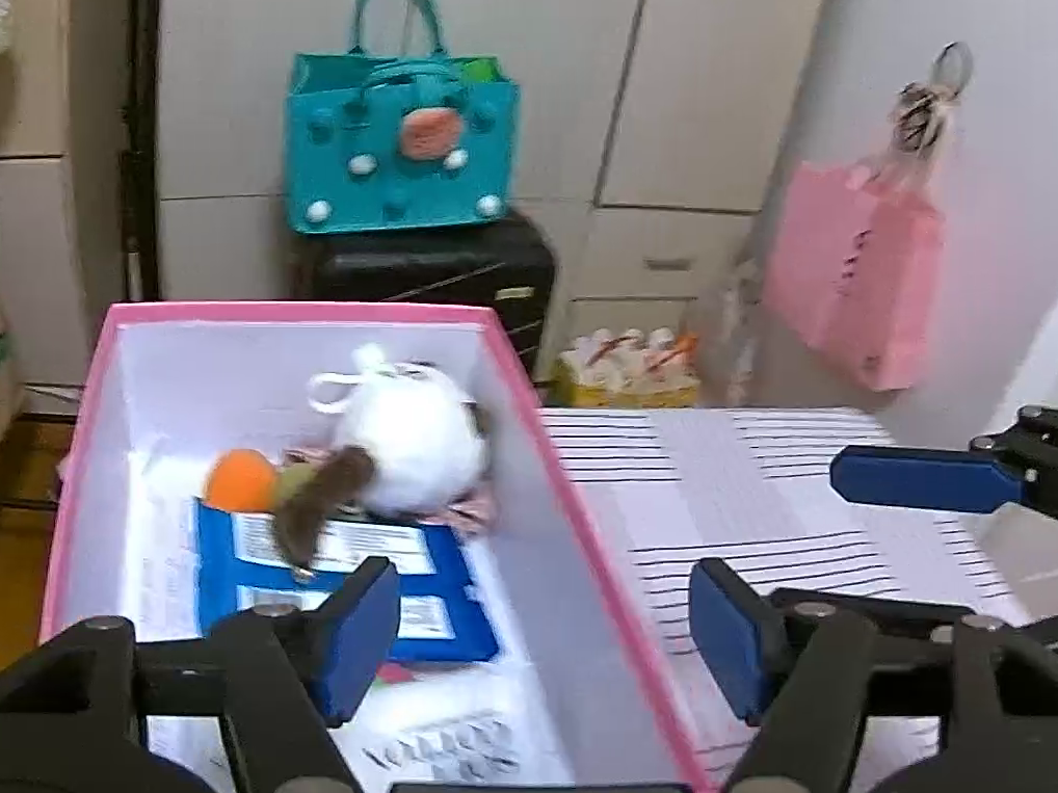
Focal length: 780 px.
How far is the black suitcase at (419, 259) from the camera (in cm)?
109.1
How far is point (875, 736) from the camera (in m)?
0.359
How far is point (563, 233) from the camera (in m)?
1.309
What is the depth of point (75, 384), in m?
1.255
